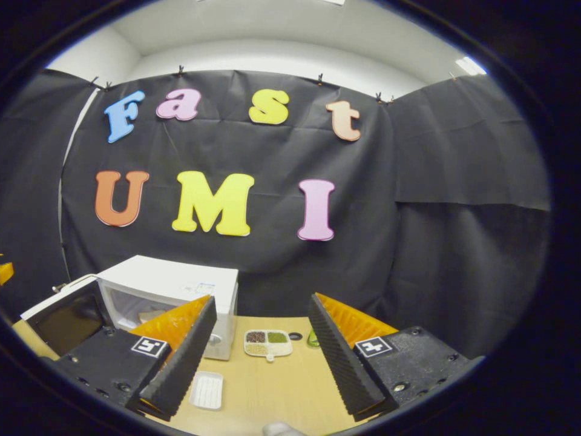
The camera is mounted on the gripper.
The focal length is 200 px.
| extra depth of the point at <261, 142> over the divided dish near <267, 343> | 28.0 centimetres. |
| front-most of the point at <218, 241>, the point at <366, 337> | The point at <366, 337>. |
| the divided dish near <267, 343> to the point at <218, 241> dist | 50.0 centimetres. |
